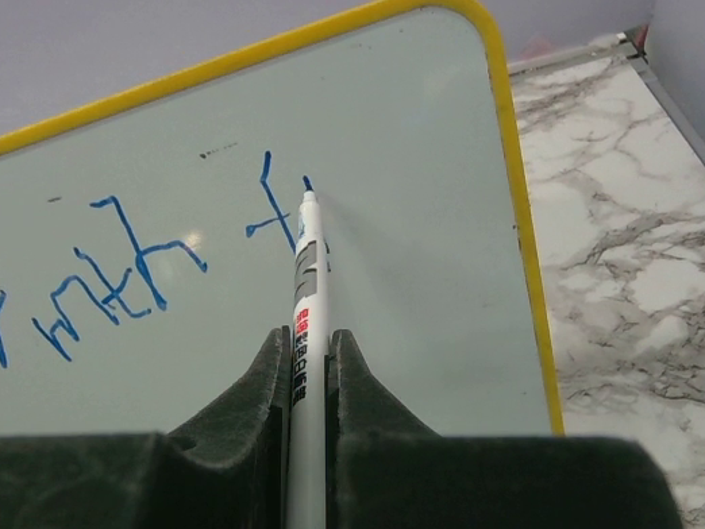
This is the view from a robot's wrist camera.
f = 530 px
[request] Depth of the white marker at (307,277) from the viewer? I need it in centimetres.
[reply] 15 cm
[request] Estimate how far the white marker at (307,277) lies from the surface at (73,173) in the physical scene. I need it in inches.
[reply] 4 in
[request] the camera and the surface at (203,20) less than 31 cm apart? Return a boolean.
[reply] false
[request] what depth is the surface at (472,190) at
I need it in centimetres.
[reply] 20 cm
